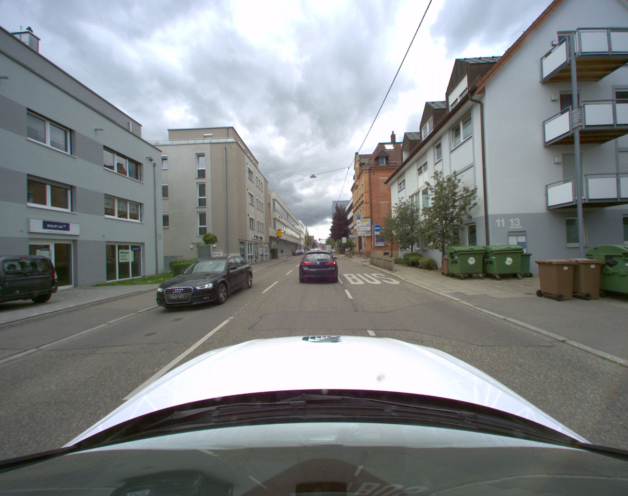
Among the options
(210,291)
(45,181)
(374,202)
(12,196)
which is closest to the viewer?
(210,291)

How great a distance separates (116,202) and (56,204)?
2.69m

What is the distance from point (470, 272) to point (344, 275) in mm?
6057

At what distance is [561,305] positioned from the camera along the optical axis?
573 cm

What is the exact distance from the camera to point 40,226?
1008cm

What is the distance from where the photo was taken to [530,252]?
419 inches

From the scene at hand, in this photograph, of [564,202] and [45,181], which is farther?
[45,181]

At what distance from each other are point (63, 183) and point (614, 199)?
2374cm

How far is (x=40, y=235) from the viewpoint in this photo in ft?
33.2

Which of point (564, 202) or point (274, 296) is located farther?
point (564, 202)

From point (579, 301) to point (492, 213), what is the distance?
566cm

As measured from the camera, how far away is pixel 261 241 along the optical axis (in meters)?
30.4

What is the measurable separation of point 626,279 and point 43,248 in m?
22.2

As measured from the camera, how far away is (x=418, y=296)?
24.5ft

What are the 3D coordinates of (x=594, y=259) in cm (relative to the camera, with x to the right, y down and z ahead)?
(739, 34, 630)

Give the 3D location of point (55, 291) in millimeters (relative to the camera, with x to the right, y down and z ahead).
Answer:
(-8753, 1480, 7811)

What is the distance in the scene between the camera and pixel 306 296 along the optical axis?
7532mm

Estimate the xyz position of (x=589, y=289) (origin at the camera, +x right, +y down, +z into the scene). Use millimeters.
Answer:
(7179, 1120, 6214)

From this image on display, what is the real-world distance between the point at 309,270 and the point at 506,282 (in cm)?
774

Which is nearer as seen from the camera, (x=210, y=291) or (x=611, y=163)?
(x=210, y=291)

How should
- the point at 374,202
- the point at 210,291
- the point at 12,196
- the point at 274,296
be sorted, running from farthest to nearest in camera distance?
the point at 374,202, the point at 12,196, the point at 274,296, the point at 210,291

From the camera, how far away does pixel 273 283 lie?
1106 centimetres

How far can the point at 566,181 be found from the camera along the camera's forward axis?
35.1ft
